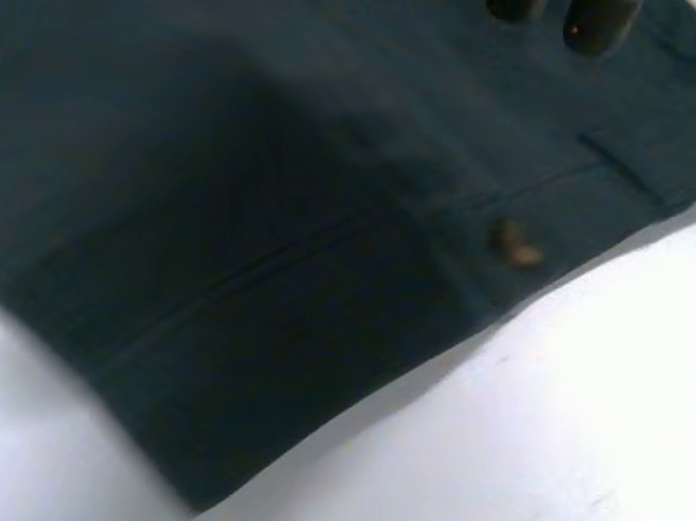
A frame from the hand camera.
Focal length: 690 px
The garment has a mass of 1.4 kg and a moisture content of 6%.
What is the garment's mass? 1.4 kg
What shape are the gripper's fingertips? Rounded at the ends
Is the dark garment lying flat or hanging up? It is lying flat.
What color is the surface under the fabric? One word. White
Please tell me the depth of the small brown button located at [518, 247] as seen from the camera. Use meters. Reply in plain English. Looking through the camera, the small brown button located at [518, 247] is about 0.245 metres away.
